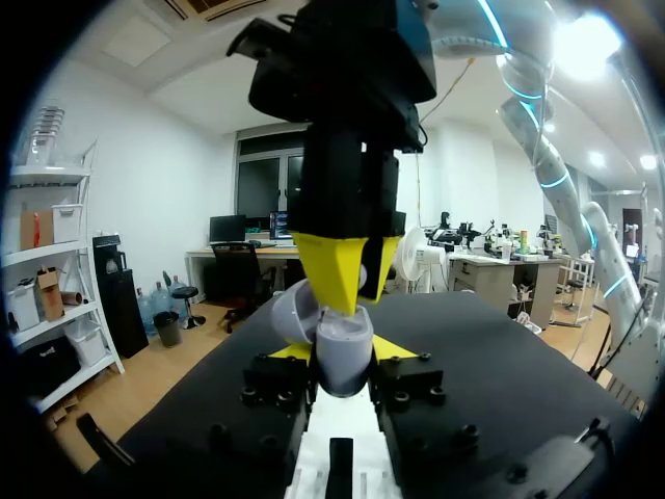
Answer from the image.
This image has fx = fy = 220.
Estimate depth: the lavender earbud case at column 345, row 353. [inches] 3.3 in
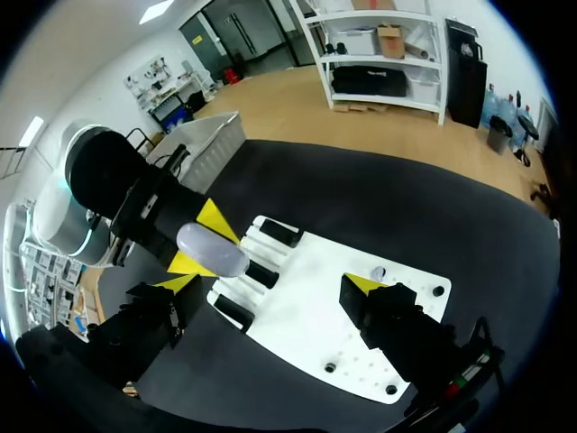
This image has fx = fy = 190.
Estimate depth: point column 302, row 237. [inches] 10.0 in
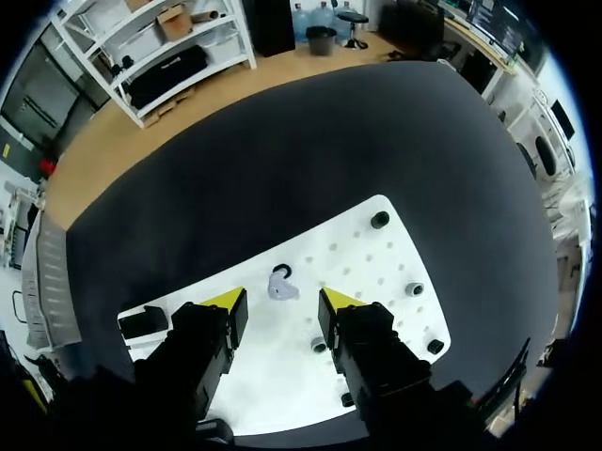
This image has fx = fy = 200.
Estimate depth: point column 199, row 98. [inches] 51.5 in
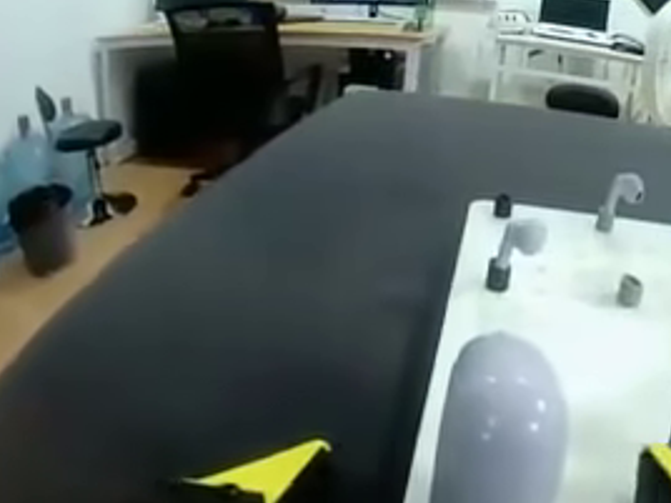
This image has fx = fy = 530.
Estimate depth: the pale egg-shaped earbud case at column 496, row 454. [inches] 3.1 in
